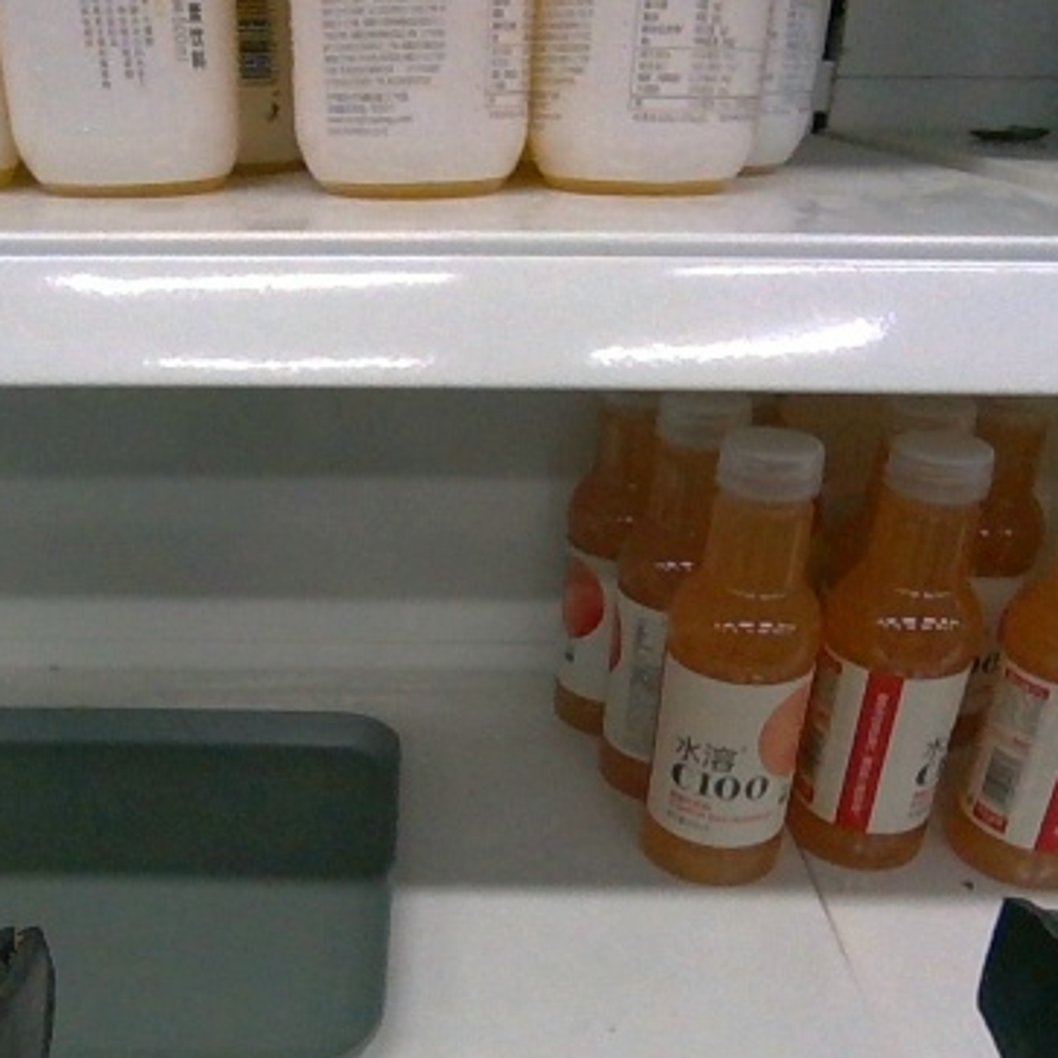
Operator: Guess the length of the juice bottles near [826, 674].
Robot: 20.2 cm
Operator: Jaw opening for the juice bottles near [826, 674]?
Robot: 6.2 cm
